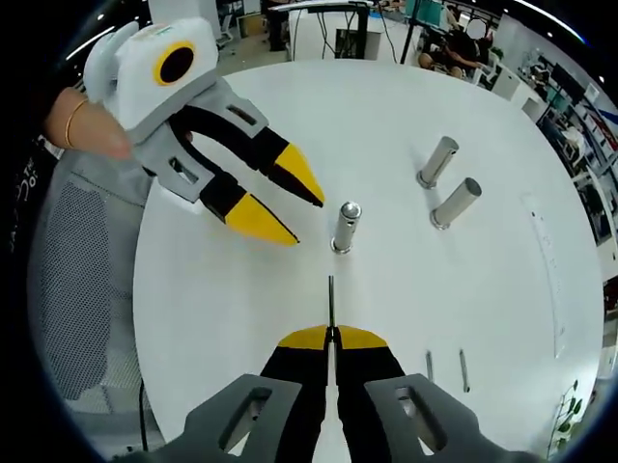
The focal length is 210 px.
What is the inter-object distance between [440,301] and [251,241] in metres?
0.19

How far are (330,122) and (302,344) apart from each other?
0.858ft

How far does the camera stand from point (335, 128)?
24.3 centimetres

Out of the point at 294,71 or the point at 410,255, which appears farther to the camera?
the point at 294,71

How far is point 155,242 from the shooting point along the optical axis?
0.590 ft

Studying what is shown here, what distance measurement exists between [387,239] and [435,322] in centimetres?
9.1

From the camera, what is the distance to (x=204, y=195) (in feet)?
0.34

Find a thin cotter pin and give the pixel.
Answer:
[331, 301]

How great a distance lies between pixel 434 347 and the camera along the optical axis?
14.4 cm

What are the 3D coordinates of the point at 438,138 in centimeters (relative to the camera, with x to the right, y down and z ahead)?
(17.6, -14.6, 24.7)

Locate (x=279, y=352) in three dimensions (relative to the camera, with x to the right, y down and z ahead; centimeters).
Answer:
(-1.8, 5.0, 7.6)

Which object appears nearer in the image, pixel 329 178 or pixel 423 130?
pixel 329 178

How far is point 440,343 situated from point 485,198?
196 millimetres

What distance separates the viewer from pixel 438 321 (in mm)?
153

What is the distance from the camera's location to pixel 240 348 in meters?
0.14

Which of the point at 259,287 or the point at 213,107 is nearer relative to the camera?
the point at 213,107

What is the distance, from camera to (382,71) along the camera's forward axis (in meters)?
0.34

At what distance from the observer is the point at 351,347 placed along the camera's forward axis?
8.1 centimetres
